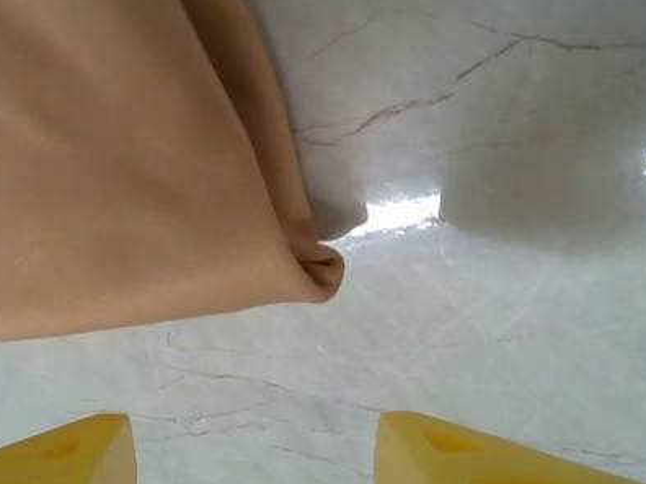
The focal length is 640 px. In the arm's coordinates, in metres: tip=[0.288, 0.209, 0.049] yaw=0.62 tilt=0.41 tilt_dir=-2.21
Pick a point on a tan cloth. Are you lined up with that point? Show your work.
Tan cloth: pixel (8, 127)
Spot straight below the gripper: (319, 303)
Gap right in the picture: about -0.058 m
Gap up in the picture: about 0.029 m
Picture right, in the arm's axes = (cos(yaw), sin(yaw)) = (cos(0.62), sin(0.62)) = (0.814, 0.581)
Picture up, in the arm's axes = (-sin(yaw), cos(yaw)) = (-0.581, 0.814)
Move = gap right * picture right + gap up * picture up = -0.058 * (0.814, 0.581) + 0.029 * (-0.581, 0.814) = (-0.064, -0.010) m
Goal = tip + move = (0.288, 0.209) + (-0.064, -0.010) = (0.224, 0.199) m
Distance to move = sqrt((-0.064)^2 + (-0.010)^2) = 0.065 m
Lined up (within 0.02 m)? 0.065 >= 0.02, so no
